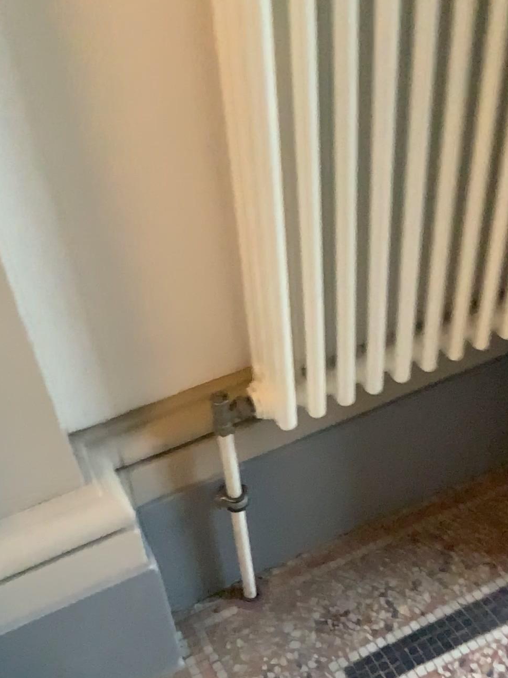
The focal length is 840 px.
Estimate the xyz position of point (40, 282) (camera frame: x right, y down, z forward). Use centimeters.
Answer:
(-25, -7, 100)

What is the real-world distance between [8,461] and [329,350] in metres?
0.42

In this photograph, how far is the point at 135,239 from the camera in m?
1.02

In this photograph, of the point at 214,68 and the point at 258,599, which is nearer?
the point at 214,68

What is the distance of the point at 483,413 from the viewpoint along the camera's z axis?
1.49 m

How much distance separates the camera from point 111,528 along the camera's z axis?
1088 mm

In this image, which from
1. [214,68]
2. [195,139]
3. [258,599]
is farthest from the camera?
[258,599]

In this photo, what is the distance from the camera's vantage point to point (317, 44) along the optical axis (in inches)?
33.1

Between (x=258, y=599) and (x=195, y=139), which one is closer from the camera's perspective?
(x=195, y=139)

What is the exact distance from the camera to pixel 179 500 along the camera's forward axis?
4.15 ft

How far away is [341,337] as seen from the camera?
110 centimetres

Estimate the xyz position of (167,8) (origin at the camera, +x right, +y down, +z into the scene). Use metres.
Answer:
(-0.09, -0.33, 0.87)

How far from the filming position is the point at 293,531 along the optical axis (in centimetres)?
144

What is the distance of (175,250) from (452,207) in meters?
0.35

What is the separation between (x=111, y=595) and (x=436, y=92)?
0.77m

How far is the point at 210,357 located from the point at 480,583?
2.09 feet

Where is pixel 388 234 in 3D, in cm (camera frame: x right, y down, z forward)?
(17, -13, 104)

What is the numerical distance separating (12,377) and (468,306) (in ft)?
2.04

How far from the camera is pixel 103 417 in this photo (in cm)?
116

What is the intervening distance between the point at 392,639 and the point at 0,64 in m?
1.02

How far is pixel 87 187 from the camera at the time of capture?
37.6 inches

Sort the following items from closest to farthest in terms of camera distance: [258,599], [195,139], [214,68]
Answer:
[214,68], [195,139], [258,599]
